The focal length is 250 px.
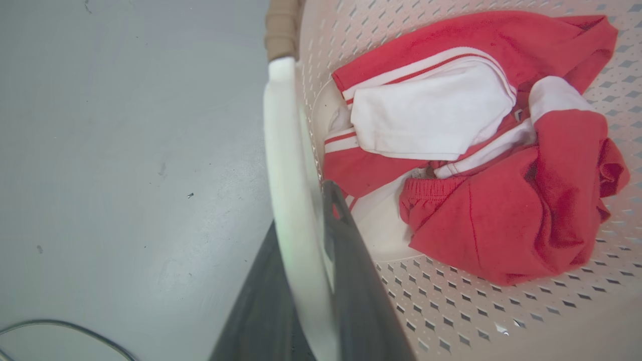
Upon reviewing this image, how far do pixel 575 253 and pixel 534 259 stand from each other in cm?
3.3

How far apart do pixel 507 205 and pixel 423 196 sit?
0.229 feet

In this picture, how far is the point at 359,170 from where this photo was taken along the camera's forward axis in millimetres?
247

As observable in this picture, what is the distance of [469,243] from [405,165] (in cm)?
9.0

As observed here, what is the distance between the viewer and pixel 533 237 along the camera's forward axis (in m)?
0.20

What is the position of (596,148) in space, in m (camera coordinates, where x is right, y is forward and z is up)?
(0.219, 0.184, 0.019)

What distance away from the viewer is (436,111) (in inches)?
8.45

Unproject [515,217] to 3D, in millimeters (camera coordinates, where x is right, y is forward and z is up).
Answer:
(167, 206, -38)

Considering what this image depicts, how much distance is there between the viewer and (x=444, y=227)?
236 mm

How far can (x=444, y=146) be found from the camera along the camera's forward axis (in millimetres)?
224

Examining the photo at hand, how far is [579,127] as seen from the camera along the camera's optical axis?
0.19 metres

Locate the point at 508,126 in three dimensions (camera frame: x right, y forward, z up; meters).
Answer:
(0.178, 0.229, 0.044)

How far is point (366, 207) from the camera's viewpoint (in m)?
0.27

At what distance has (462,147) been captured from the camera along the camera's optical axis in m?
0.23

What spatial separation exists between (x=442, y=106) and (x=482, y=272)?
0.499 feet

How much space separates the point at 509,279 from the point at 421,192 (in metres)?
0.10

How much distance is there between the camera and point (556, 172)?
195 millimetres

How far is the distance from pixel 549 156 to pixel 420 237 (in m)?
0.13
